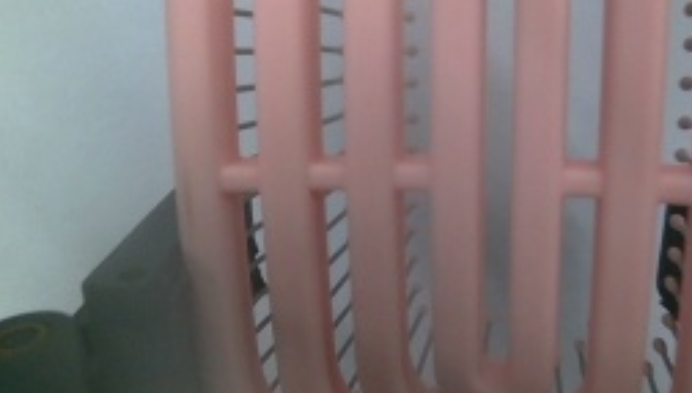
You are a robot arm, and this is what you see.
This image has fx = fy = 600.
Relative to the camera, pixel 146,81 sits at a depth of 5.7 in.
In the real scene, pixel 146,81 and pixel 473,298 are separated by 4.2 in, point to point.
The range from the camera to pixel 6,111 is 5.8 in.
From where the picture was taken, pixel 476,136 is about 2.5 in away.
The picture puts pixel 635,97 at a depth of 2.3 in.
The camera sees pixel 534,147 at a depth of 2.4 in.
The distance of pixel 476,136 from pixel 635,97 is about 0.7 in.
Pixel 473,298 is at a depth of 2.6 in.
